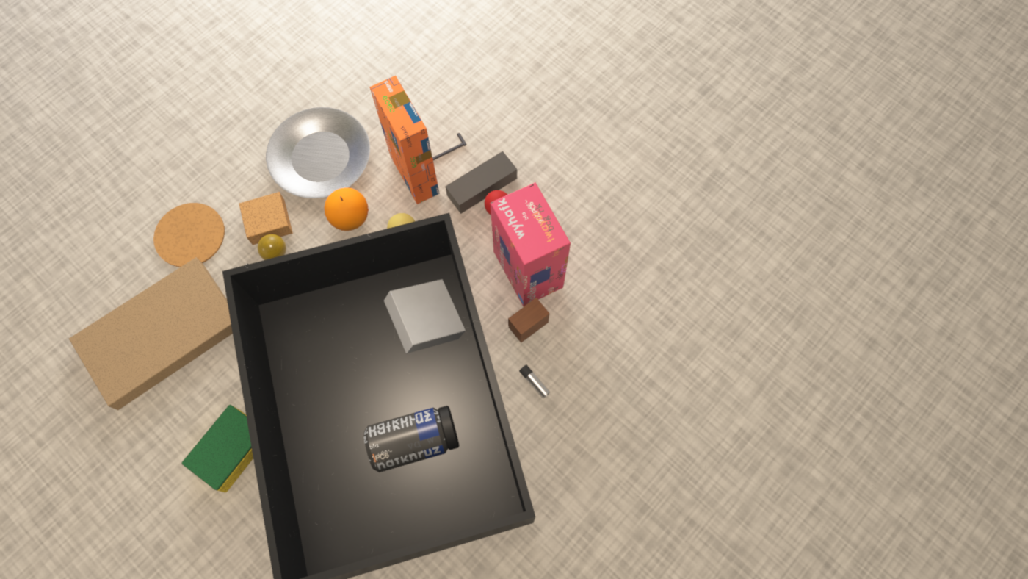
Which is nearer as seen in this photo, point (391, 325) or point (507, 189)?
point (391, 325)

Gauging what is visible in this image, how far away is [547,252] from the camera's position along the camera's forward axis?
949 millimetres

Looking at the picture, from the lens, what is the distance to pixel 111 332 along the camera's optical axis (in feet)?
3.455

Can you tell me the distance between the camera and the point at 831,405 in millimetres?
1045

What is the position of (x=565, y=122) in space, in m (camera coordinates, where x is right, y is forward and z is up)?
(0.079, 1.199, 0.260)

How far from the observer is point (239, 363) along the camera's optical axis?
0.944 meters

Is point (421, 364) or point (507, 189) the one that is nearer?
point (421, 364)

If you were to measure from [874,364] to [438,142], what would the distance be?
27.88 inches

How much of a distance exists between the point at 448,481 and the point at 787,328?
51.6cm

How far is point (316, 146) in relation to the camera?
1.180 meters

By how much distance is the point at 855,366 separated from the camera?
3.490ft

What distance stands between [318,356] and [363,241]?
185mm

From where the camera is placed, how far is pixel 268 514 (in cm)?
88.2

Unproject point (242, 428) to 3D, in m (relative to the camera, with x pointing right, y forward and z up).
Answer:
(-0.352, 0.999, -0.180)

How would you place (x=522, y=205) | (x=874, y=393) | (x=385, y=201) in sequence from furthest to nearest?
(x=385, y=201) → (x=874, y=393) → (x=522, y=205)

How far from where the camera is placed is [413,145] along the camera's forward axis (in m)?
1.004

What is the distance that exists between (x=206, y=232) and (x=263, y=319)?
6.51 inches

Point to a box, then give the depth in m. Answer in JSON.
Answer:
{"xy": [529, 243], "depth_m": 0.953}
